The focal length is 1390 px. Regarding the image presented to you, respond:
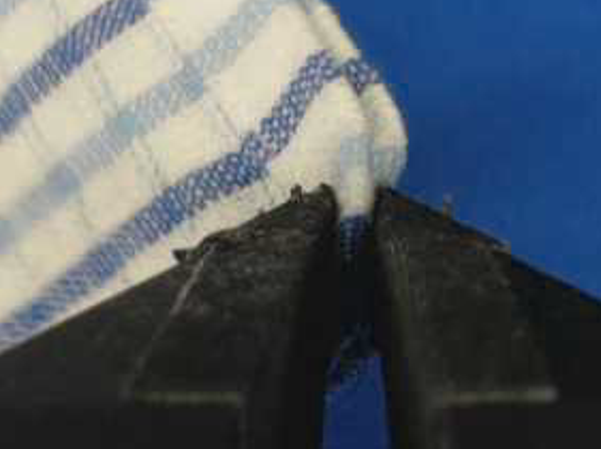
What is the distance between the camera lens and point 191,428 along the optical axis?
3.53 inches

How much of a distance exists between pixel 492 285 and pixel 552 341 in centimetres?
1.5

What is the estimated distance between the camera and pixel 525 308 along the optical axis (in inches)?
4.27

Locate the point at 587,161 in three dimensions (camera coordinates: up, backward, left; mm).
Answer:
(12, -269, -56)

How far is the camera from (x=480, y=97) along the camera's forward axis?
0.897 ft

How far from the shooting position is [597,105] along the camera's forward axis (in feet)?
0.895

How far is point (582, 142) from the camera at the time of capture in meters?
0.270

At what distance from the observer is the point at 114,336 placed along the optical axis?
10.4 cm

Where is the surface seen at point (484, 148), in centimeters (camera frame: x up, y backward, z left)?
(1.5, -27.0, -3.6)

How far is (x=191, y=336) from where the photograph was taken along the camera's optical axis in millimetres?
105

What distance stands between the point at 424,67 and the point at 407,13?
0.012 meters

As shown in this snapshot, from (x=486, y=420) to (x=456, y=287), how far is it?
0.028m

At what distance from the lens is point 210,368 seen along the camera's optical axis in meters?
0.099

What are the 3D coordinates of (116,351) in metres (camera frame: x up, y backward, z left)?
(-0.009, -0.101, 0.013)

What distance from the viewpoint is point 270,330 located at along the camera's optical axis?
0.109 meters
